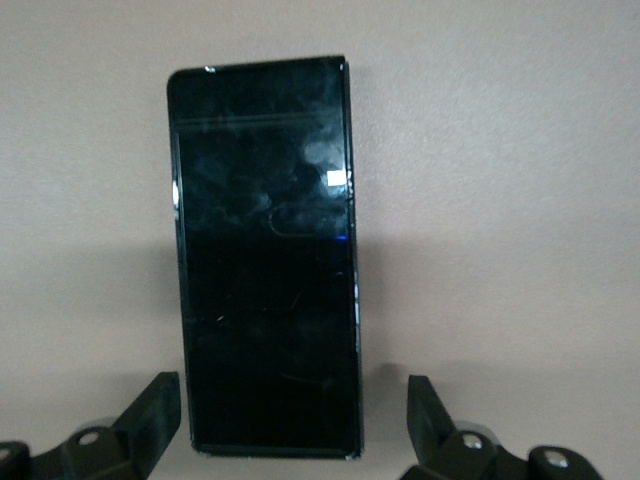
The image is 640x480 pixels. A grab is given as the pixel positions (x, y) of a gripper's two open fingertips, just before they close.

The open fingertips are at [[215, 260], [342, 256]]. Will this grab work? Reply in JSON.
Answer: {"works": false, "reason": "too_narrow"}

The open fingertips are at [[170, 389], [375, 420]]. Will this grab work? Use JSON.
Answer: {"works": false, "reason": "off_balance"}

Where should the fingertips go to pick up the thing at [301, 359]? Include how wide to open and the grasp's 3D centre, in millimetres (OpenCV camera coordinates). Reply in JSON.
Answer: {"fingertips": [[175, 262], [385, 253]], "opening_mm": 86, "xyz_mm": [-18, 7, 157]}

